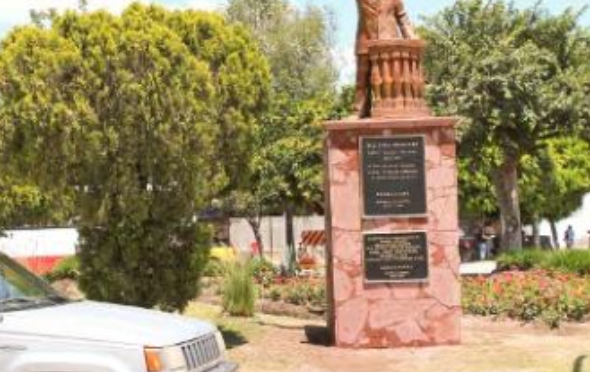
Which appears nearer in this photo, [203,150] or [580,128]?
[203,150]

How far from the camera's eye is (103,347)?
745 cm

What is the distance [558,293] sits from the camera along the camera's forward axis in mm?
17825

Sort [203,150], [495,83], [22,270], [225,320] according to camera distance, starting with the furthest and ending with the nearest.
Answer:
1. [495,83]
2. [225,320]
3. [203,150]
4. [22,270]

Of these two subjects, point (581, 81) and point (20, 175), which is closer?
point (20, 175)

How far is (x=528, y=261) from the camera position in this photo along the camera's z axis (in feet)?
92.5

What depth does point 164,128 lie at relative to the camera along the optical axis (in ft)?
45.3

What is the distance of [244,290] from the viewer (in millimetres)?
17129

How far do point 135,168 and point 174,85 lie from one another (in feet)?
4.03

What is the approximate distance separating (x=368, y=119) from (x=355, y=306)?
7.90ft

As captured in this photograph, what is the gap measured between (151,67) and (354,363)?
14.5 feet

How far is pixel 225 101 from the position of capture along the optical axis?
14.4 metres

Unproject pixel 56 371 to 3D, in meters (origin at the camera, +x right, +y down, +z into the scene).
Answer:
(-1.59, 1.24, 7.40)

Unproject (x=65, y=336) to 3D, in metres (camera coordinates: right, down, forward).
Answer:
(-1.56, 1.03, 7.50)

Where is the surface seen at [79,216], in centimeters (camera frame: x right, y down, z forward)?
(-282, 41, 1442)

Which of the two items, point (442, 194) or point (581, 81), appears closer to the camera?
point (442, 194)

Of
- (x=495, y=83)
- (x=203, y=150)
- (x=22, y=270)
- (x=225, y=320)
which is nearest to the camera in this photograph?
(x=22, y=270)

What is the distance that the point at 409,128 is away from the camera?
1460 centimetres

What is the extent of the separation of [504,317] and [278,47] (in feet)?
127

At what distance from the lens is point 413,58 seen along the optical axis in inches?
588

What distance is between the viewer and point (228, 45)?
14608 mm

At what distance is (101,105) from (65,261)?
16.1 meters

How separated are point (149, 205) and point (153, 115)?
1226mm
